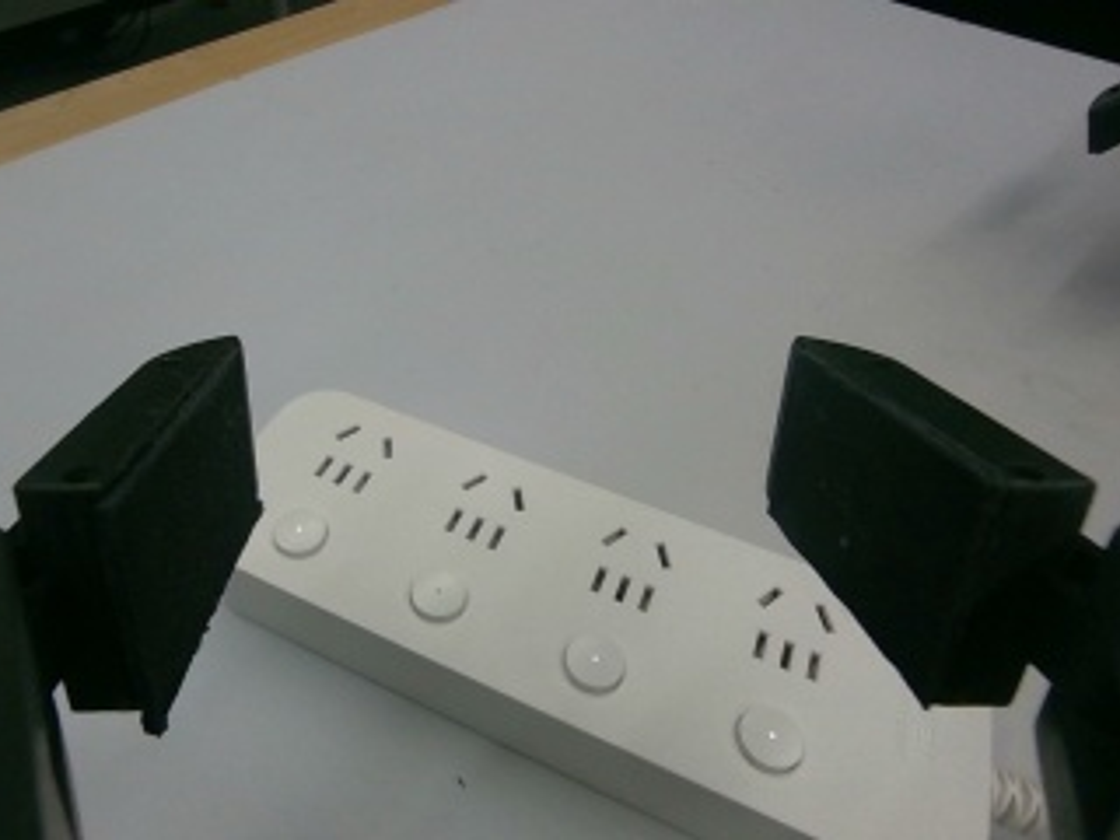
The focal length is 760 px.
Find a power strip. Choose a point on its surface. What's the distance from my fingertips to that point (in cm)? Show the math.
Where the fingertips would meet: pixel (495, 387), depth ≈ 10.8 cm
Power strip: pixel (649, 652), depth ≈ 18.6 cm
Forward = object depth − fingertip depth = 18.6 − 10.8 = 7.8 cm
Right of the fingertips ≈ 4.1 cm
Down from the fingertips ≈ 6.1 cm
Distance = √(forward² + right² + down²) = √(7.8² + 4.1² + 6.1²) = 10.7 cm
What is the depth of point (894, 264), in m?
0.34
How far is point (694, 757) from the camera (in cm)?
16.9
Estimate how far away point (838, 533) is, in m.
0.10
